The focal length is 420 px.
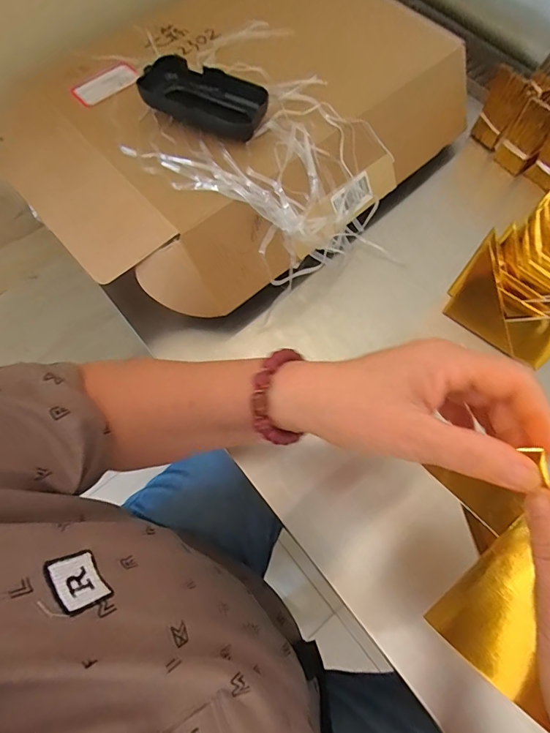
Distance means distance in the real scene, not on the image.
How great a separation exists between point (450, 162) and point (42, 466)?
0.52 metres

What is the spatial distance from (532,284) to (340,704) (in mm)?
460

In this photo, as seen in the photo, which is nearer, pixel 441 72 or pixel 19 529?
pixel 19 529

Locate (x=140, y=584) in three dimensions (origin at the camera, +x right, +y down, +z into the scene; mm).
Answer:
(-76, 124, 241)

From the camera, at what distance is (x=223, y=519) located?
48.6cm

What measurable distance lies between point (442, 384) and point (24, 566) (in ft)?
0.73

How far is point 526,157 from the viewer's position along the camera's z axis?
450 millimetres

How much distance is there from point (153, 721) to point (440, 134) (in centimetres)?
52.8

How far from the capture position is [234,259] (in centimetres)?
37.5

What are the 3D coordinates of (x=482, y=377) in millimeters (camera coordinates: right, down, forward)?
(107, 5, 219)

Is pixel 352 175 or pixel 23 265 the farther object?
pixel 23 265

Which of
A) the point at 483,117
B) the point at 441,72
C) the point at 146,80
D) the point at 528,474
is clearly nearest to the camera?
the point at 528,474

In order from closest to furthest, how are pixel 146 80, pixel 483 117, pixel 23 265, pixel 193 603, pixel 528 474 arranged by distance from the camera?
pixel 528 474 < pixel 193 603 < pixel 146 80 < pixel 483 117 < pixel 23 265

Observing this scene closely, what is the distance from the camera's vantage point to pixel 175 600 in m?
0.25

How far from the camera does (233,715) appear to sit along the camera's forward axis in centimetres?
21.5

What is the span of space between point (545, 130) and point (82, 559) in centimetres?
53.4

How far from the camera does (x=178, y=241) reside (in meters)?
0.34

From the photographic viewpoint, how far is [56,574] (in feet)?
0.68

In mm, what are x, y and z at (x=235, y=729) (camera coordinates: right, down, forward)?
(-20, 181, 211)

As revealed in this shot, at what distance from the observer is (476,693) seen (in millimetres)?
362

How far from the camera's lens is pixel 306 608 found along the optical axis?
0.97 m

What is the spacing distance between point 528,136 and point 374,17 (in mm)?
192

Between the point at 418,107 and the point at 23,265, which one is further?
the point at 23,265
